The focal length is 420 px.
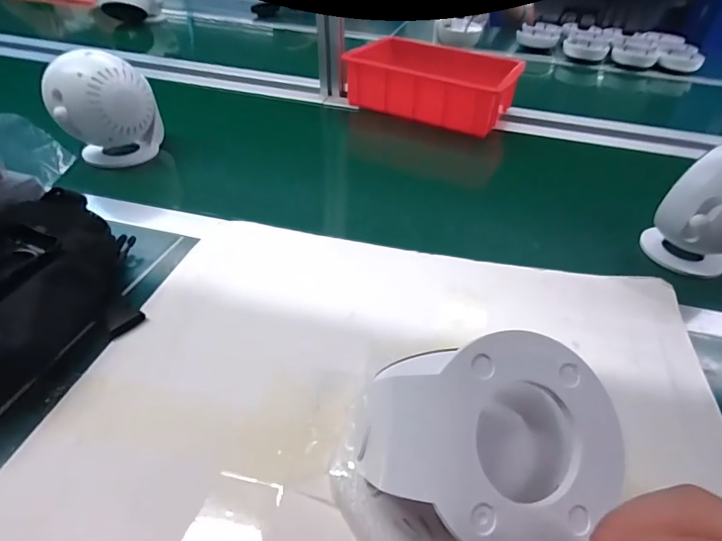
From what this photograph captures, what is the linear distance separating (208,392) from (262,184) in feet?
1.89

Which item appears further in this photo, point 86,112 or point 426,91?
point 426,91

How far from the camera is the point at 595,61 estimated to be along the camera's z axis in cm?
105.2

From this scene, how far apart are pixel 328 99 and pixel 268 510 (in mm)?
731

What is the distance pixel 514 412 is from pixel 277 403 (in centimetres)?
20.4

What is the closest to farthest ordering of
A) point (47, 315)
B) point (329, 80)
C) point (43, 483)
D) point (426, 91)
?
point (43, 483)
point (47, 315)
point (426, 91)
point (329, 80)

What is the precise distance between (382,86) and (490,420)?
0.66 m

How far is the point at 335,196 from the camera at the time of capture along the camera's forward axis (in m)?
0.92

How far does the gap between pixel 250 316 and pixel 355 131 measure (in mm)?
534

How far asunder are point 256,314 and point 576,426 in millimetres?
298

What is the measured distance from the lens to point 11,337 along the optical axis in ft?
1.09

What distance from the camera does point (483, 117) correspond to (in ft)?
2.23

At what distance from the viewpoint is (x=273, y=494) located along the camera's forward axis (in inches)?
10.93

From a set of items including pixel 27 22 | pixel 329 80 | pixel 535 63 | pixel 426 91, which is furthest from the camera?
pixel 27 22

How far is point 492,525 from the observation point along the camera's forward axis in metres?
0.16

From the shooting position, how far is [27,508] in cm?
27.8

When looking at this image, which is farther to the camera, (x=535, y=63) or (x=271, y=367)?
(x=535, y=63)

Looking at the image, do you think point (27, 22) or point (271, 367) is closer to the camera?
point (271, 367)

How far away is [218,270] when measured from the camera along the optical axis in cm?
44.5

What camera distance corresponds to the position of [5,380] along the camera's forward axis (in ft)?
1.08

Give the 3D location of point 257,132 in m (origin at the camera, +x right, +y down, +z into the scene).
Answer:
(-0.191, -0.257, 0.815)

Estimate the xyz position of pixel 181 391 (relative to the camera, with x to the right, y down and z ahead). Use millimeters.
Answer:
(-139, 94, 346)

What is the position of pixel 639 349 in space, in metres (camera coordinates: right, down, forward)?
(0.245, 0.070, 0.353)
